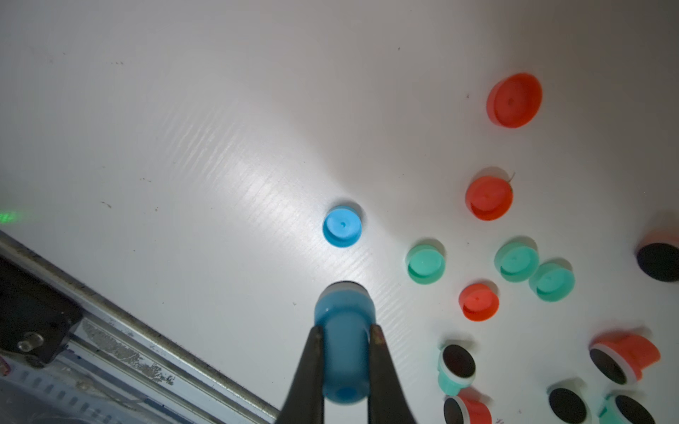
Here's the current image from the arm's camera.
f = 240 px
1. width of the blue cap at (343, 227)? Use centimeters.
Roughly 2.6 centimeters.
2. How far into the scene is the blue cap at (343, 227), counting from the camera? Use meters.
0.161 meters.
